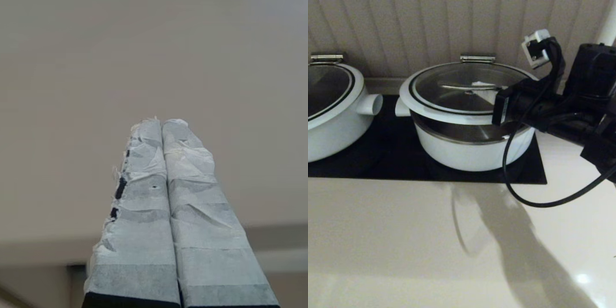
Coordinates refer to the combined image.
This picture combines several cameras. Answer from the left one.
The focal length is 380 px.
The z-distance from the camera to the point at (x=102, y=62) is 32 cm.
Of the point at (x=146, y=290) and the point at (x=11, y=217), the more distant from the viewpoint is the point at (x=11, y=217).
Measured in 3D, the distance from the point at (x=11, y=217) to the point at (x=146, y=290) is 19 cm.
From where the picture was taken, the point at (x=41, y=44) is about 34 cm away.
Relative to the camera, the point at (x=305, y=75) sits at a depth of 31 cm.
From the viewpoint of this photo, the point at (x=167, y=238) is 9 cm away.
